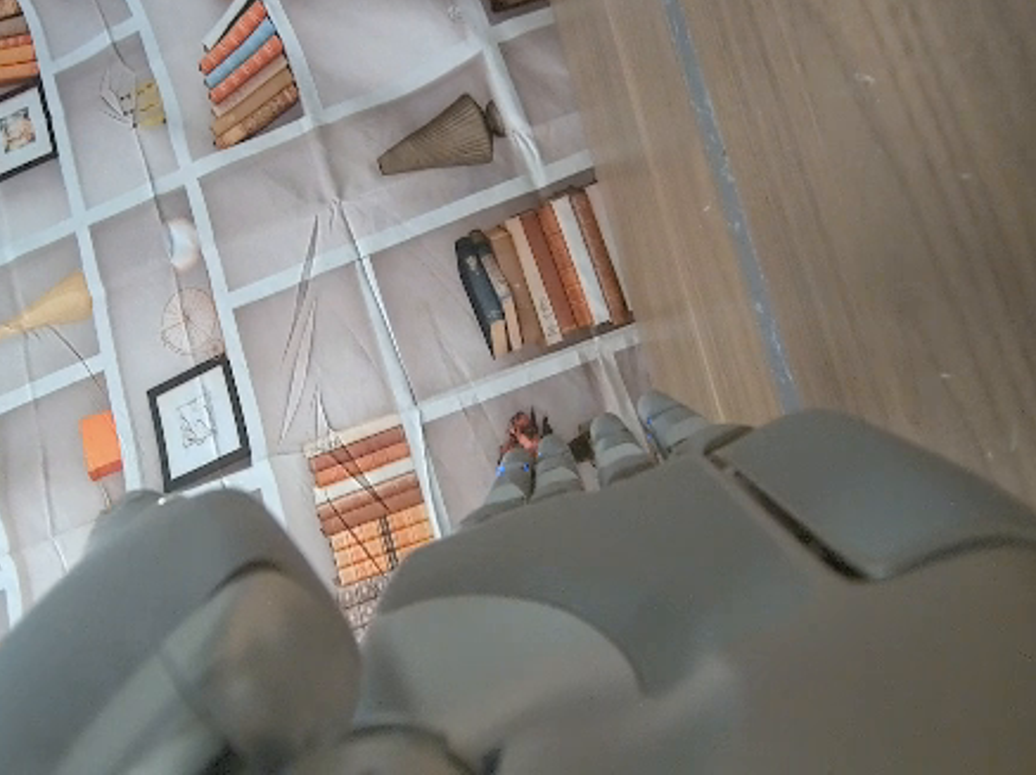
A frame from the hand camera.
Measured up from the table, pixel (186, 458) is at 47 centimeters.
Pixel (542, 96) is 3 centimeters above the table.
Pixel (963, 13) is 0 centimeters above the table.
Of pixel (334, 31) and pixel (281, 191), pixel (334, 31) is lower.
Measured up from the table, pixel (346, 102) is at 23 centimeters.
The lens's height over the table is 12 centimeters.
